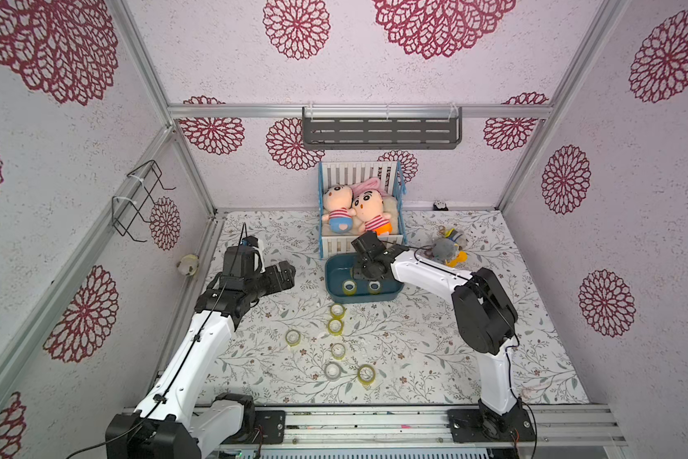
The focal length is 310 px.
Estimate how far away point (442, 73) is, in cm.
89.0
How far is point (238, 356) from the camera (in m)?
0.876
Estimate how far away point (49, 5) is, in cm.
58.4
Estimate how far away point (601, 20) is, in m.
0.765
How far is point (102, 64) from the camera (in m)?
0.714
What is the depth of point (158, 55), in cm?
83.8
